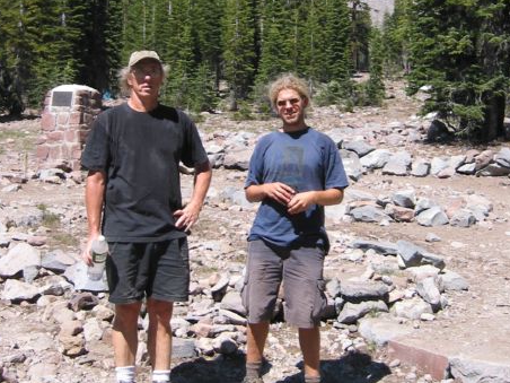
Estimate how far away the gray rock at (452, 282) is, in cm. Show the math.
Opposite edges: (441, 284), (468, 284)
Physical size ≈ 27.4 cm
Size in the image = 468 − 441 = 27 px
Focal length ≈ 650 px
Depth = focal length × physical size ÷ size in the image = 650 × 27.4 ÷ 27 = 659.6 cm
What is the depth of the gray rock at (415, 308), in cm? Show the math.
Opposite edges: (390, 310), (431, 309)
Physical size ≈ 36.4 cm
Size in the image = √((431 − 390)² + (310 − 309)²) = 41 px
Depth = focal length × physical size ÷ size in the image = 650 × 36.4 ÷ 41 = 577.1 cm
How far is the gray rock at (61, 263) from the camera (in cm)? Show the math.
Opposite edges: (40, 260), (77, 260)
Physical size ≈ 37.0 cm
Size in the image = 77 − 40 = 37 px
Depth = focal length × physical size ÷ size in the image = 650 × 37.0 ÷ 37 = 650.0 cm
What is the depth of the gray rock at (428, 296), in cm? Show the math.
Opposite edges: (422, 279), (440, 310)
Physical size ≈ 33.3 cm
Size in the image = √((440 − 422)² + (310 − 279)²) = 36 px
Depth = focal length × physical size ÷ size in the image = 650 × 33.3 ÷ 36 = 601.2 cm
